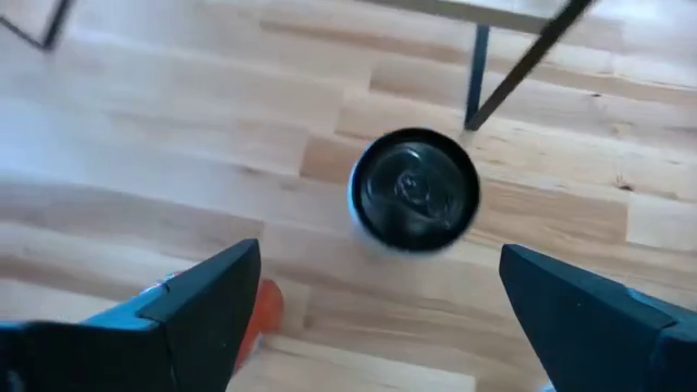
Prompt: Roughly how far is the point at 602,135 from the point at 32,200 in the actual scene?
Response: 510 millimetres

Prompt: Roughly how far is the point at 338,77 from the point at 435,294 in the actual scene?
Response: 211 millimetres

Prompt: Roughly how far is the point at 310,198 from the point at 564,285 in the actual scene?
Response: 243 millimetres

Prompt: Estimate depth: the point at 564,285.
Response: 82 millimetres

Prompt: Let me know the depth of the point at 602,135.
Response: 322 millimetres

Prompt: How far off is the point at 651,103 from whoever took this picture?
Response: 329 millimetres

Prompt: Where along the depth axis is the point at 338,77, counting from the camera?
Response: 329 millimetres

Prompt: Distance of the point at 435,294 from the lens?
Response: 294 millimetres

